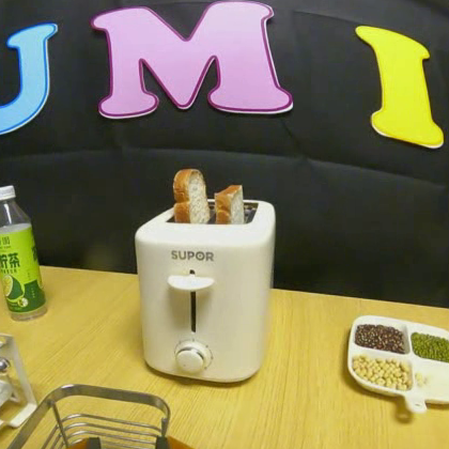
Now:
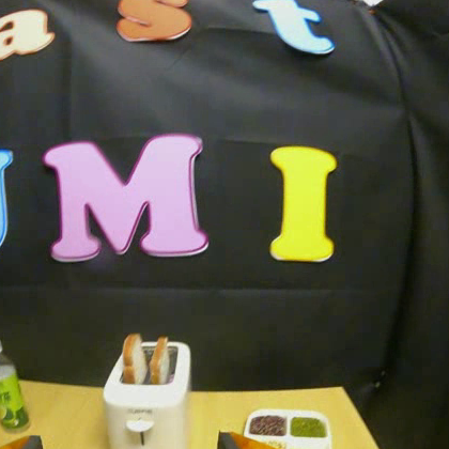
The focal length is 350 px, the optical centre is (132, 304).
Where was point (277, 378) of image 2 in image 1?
[381, 292]
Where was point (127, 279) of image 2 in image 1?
[192, 141]
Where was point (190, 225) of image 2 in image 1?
[269, 82]
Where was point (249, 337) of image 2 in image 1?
[348, 230]
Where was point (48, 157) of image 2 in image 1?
[97, 22]
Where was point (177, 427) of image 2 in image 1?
[252, 299]
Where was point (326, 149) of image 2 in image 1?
[415, 39]
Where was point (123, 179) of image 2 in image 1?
[184, 35]
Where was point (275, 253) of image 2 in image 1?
[376, 127]
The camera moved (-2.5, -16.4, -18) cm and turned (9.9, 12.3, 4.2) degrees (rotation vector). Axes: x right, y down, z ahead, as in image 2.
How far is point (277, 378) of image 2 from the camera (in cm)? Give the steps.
In image 1: (381, 292)
Lens distortion: too large to triangulate
Estimated depth ~ 82.0 cm
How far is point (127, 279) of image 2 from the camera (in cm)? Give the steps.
In image 1: (192, 141)
Lens distortion: too large to triangulate
Estimated depth ~ 77.8 cm
